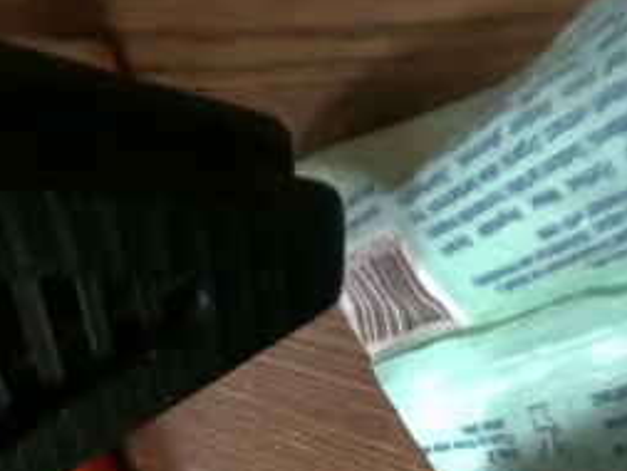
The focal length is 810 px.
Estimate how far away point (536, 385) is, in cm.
9.2
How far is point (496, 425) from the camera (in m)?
0.100
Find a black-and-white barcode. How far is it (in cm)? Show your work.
Position in the image: (392, 303)
Opposite edges: (362, 241), (408, 332)
Apparent size = √((408 − 362)² + (332 − 241)²) = 102 px
True size ≈ 1.3 cm
Distance from the camera = focal length × true size / apparent size = 810 × 1.3 / 102 = 10.3 cm
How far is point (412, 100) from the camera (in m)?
0.114
